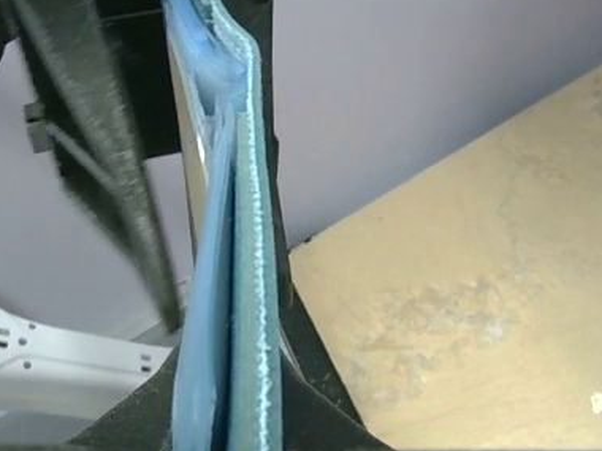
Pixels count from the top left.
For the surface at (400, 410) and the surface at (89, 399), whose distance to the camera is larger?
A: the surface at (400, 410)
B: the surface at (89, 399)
A

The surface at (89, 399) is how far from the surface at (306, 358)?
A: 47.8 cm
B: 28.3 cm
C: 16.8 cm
B

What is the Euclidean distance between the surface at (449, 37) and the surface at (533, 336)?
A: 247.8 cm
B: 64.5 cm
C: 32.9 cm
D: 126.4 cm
C

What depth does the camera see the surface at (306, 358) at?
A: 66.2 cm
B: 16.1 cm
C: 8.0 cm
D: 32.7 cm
A

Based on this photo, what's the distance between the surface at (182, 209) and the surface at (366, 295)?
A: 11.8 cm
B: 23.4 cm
B

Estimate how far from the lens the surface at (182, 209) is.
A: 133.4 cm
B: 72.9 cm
B

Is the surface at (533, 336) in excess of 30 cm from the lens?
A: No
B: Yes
B

